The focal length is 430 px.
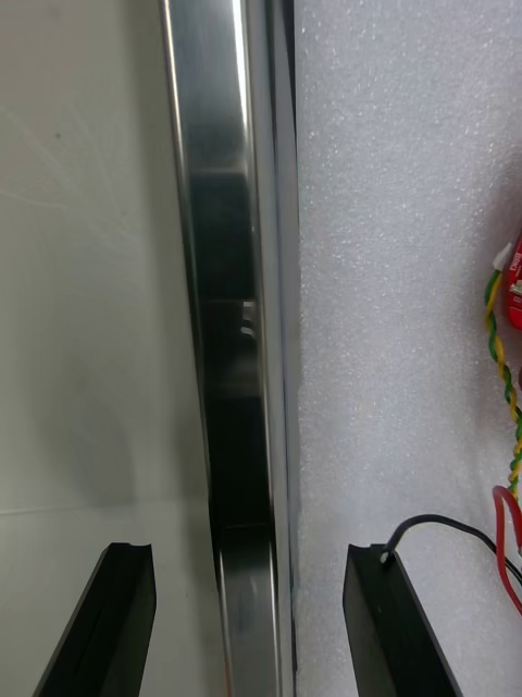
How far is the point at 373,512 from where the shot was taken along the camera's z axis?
11.2 cm

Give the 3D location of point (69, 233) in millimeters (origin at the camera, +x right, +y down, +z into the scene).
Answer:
(-37, -23, 88)

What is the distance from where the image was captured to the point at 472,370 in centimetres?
10.1

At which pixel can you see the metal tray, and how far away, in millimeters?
[219, 273], 67 millimeters

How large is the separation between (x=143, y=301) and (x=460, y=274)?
0.070 m

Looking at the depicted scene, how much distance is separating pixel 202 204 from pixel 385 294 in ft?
0.157

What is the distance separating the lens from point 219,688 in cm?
13.8

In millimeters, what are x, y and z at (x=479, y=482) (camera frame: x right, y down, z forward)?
(60, 35, 112)

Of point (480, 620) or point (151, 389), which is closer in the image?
point (151, 389)

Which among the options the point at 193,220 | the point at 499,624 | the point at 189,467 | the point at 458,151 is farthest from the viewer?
the point at 499,624

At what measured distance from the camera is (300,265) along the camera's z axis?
0.294 ft

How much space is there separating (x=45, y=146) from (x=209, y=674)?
6.09 inches

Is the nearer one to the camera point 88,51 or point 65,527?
point 88,51

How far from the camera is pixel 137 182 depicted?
8.5 cm

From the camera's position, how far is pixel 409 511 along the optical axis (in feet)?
0.370

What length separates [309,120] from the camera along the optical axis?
8.1cm

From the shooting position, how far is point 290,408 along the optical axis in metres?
0.100

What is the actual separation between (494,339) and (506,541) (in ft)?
0.205
